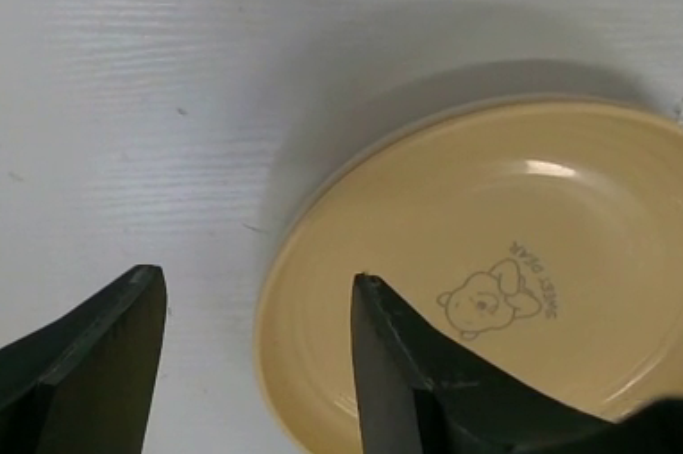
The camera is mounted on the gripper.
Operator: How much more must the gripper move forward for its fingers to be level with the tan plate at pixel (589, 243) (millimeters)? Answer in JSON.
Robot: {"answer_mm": 89}
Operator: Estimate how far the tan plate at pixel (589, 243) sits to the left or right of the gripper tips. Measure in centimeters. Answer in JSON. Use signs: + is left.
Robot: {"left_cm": -13.1}
